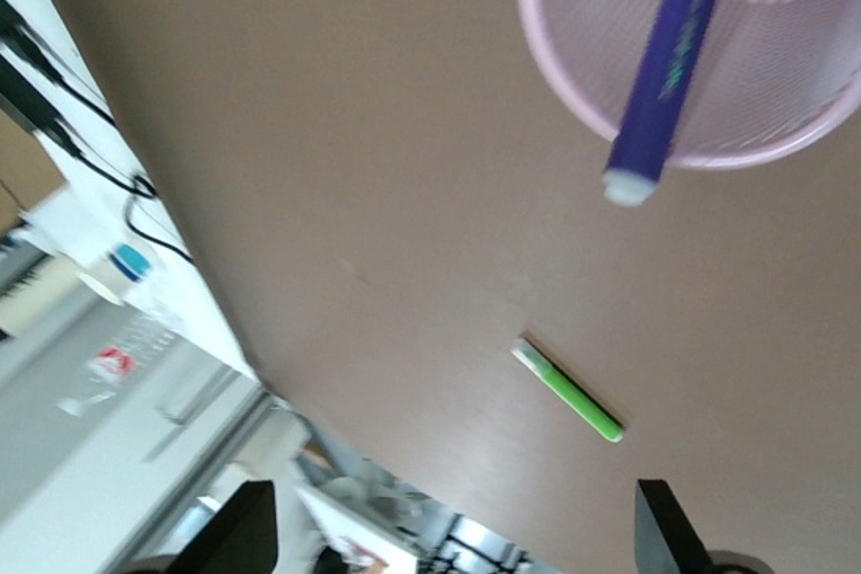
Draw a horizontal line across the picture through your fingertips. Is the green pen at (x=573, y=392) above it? Yes.
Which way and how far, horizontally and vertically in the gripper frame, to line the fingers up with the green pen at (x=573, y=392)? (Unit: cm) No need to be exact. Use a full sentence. Aligning the claw with the green pen at (x=573, y=392) in the tool frame takes 8cm to the right and 8cm down.
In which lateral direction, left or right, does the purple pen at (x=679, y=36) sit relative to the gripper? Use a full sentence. Relative to my fingers, the purple pen at (x=679, y=36) is on my right.
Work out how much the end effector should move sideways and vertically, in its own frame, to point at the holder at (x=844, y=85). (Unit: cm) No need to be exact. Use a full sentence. The alignment correction needed for the holder at (x=844, y=85) in the gripper frame is 10cm to the right and 11cm up.
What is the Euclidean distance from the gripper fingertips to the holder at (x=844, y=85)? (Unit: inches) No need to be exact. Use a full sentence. The distance from the fingertips to the holder at (x=844, y=85) is 6in.
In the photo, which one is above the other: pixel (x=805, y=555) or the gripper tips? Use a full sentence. The gripper tips appear above pixel (x=805, y=555) in the photo.
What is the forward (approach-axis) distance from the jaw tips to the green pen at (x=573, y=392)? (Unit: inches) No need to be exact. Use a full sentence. Measured along the approach axis, the fingertips are short of the green pen at (x=573, y=392) by 14in.
